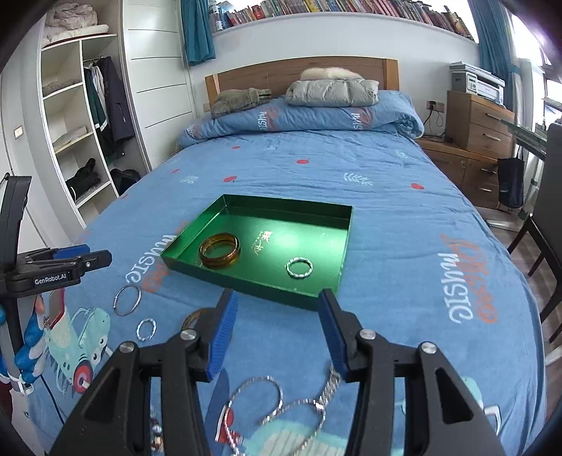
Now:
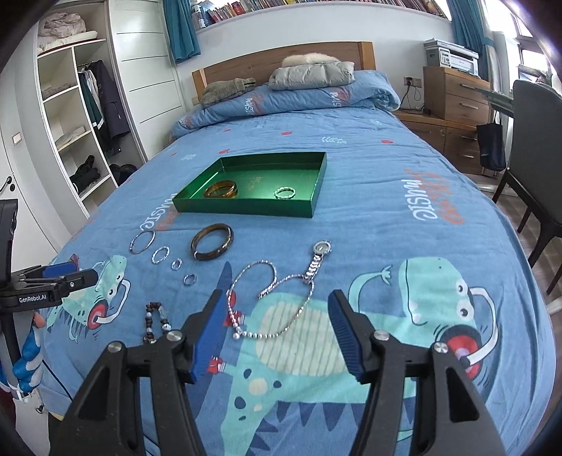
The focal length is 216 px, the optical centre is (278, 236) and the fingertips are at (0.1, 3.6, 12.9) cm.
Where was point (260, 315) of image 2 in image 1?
[261, 440]
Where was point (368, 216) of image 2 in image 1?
[399, 317]
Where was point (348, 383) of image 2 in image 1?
out of view
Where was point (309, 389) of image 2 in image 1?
out of view
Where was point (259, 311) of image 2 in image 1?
[260, 436]
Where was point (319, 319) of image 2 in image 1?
[325, 452]
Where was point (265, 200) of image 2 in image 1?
[274, 279]
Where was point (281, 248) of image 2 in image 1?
[291, 360]
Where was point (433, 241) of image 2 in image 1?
[464, 354]
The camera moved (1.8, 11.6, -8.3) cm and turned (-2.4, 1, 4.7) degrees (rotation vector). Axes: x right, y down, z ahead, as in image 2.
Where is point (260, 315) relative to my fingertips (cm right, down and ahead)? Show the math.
Same point in image 1: (261, 440)
Lens distortion: too large to triangulate
Depth ≈ 23.8 cm
Right of the camera ≈ -2.1 cm
Down from the camera ≈ 9.2 cm
From the fingertips = (right, down, depth) - fingertips = (-2.1, 9.2, 23.8) - (0.1, 3.6, 12.9) = (-2.2, 5.6, 10.9) cm
Would the fingertips close on that exact spot? no
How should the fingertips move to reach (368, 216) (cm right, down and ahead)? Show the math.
Same point in image 1: (399, 317)
Lens distortion: too large to triangulate
Depth ≈ 32.7 cm
Right of the camera ≈ 14.6 cm
Down from the camera ≈ -3.1 cm
From the fingertips = (right, down, depth) - fingertips = (14.6, -3.1, 32.7) - (0.1, 3.6, 12.9) = (14.5, -6.7, 19.8) cm
Would the fingertips close on that exact spot? no
